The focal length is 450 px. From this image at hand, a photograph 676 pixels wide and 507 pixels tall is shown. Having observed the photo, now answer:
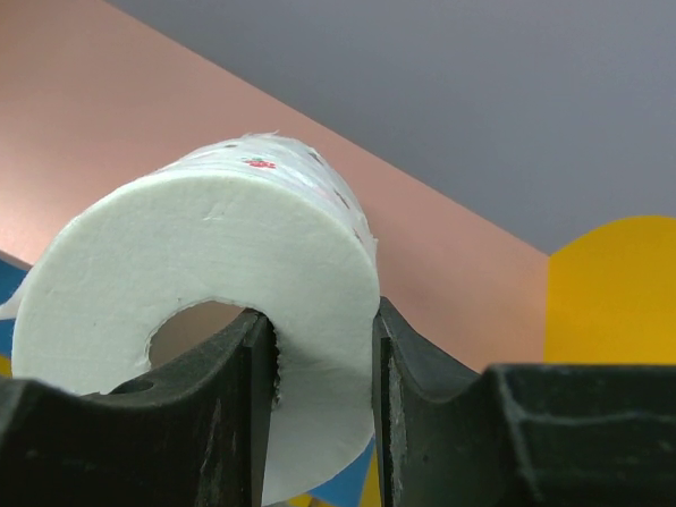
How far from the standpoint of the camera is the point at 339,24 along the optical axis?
0.436 meters

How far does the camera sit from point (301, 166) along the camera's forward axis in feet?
0.498

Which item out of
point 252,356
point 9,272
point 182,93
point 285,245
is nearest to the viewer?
point 252,356

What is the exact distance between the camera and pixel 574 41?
1.236 ft

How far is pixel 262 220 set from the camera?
0.376ft

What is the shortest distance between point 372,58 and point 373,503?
0.460 m

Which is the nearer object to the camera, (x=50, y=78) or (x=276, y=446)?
(x=276, y=446)

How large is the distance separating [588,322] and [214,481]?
0.969 ft

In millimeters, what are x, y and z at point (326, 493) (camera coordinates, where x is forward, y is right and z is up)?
(473, -13, -255)

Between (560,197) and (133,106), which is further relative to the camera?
(560,197)

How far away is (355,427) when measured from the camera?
138 millimetres

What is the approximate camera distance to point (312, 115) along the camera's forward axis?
53.1 centimetres

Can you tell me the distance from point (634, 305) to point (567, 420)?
28.4 centimetres

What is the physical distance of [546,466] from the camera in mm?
37

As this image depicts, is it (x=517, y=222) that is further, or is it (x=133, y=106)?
(x=517, y=222)

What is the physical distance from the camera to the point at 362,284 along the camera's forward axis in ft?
0.404

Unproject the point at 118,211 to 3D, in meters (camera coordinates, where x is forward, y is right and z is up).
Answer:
(0.110, -0.054, 0.010)

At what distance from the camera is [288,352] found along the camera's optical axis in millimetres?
128

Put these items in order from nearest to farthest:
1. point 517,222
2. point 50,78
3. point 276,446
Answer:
point 276,446 → point 50,78 → point 517,222

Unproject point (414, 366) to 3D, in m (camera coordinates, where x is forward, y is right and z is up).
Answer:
(0.085, 0.015, -0.022)

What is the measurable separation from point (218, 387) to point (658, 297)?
0.274 m

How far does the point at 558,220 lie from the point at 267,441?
19.69 inches

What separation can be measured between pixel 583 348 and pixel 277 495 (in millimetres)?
235
